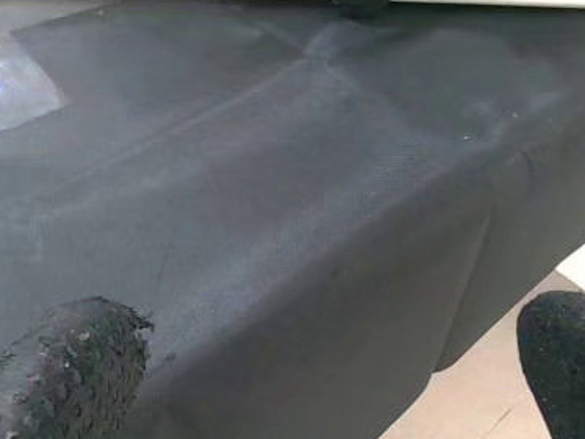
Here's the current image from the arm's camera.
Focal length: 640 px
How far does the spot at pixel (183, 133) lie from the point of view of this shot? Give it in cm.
That's 22.3 centimeters.
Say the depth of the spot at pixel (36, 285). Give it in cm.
The camera is 17.3 centimeters from the spot at pixel (36, 285).
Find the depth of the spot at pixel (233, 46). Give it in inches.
I'd estimate 10.2 inches.
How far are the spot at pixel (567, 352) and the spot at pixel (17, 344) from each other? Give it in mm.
It's about 72 millimeters.
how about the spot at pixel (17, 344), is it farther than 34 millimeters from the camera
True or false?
True.
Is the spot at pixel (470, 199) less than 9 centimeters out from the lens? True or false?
False.
